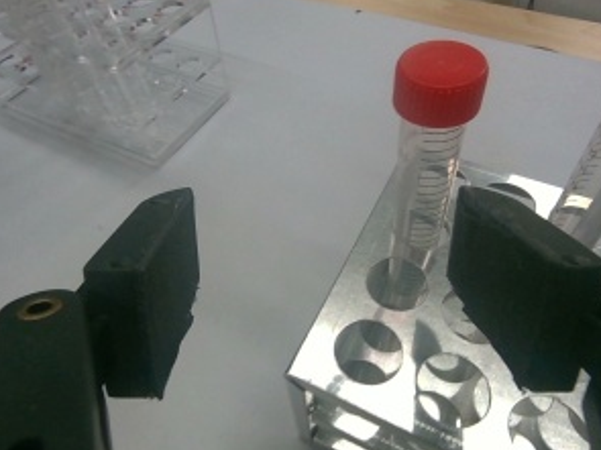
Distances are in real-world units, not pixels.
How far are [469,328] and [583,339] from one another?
0.05 meters

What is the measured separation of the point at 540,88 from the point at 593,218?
21.4 cm

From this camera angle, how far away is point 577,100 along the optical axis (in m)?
0.30

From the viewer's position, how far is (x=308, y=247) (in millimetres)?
234

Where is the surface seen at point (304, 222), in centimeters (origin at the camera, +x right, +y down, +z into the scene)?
(0.2, -0.1, 24.5)

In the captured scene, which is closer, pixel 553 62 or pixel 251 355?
pixel 251 355

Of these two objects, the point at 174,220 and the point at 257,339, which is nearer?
the point at 174,220

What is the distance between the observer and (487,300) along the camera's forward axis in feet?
0.29

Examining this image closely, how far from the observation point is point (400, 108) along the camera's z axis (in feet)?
0.35

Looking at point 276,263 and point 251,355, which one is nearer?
point 251,355

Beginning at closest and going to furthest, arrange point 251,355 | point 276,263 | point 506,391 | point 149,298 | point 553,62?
point 149,298 → point 506,391 → point 251,355 → point 276,263 → point 553,62

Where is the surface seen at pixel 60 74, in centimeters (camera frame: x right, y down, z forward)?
(-14.5, -9.1, 26.2)

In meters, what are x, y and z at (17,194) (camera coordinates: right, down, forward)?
(-0.174, -0.019, 0.267)

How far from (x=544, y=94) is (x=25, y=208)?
1.126ft

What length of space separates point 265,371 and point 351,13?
319 millimetres

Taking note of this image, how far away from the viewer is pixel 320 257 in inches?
9.07

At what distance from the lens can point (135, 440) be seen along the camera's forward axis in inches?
7.01

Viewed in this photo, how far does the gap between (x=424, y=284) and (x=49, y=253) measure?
20.3cm

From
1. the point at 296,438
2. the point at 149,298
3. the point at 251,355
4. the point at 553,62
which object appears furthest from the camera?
the point at 553,62

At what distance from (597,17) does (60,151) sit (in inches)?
79.84

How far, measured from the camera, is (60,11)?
0.24 meters

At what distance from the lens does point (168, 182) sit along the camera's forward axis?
26.9 cm

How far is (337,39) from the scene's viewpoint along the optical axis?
35.9 centimetres
